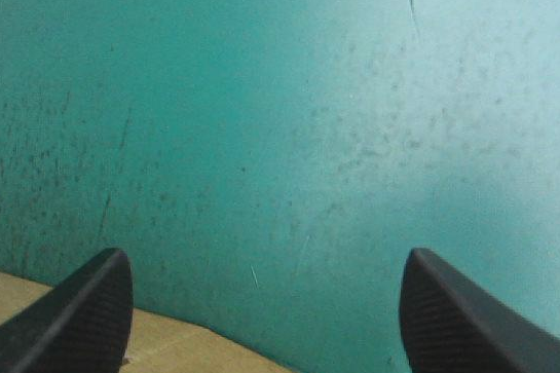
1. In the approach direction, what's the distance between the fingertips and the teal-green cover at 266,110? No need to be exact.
About 6 in
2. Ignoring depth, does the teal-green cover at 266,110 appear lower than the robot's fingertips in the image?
No
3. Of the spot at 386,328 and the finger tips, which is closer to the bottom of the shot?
The spot at 386,328
